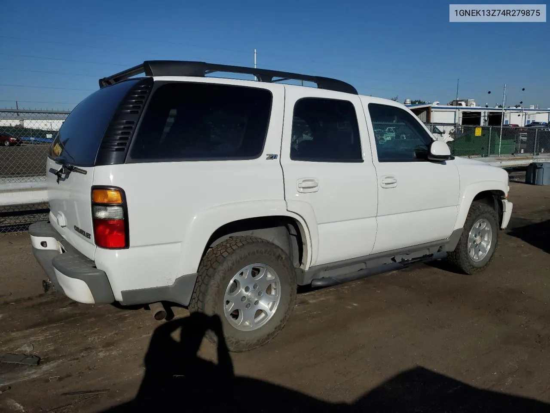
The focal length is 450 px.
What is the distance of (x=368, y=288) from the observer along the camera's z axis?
5.09 meters

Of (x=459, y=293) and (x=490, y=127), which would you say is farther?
(x=490, y=127)

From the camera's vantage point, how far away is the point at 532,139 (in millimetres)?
18281

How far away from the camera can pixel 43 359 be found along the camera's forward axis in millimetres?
3447

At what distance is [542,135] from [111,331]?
19.5 m

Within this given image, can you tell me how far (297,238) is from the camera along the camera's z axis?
3.90 meters

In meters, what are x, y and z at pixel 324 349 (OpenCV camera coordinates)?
(0.40, 1.16, 3.64)

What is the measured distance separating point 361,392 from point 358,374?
0.72ft

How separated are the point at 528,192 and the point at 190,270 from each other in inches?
512

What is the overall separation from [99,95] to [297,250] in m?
2.09

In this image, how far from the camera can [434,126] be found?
45.3 feet

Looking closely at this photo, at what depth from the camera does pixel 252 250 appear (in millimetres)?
3445

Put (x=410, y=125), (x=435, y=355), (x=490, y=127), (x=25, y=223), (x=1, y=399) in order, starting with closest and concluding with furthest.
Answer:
(x=1, y=399) < (x=435, y=355) < (x=410, y=125) < (x=25, y=223) < (x=490, y=127)

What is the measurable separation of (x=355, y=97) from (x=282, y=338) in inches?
91.2

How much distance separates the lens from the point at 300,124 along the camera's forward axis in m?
3.86

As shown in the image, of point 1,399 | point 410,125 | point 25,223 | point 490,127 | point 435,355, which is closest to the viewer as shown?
point 1,399

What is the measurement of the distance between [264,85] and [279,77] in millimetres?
298

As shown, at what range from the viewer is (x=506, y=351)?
12.0ft

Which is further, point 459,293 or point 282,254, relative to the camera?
point 459,293

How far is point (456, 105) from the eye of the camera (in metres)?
33.9

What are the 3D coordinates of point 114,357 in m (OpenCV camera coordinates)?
(-1.24, 1.16, 3.49)

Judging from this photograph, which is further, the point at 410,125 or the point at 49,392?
the point at 410,125

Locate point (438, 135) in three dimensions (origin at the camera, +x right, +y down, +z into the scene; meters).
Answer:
(5.01, -2.17, 13.79)
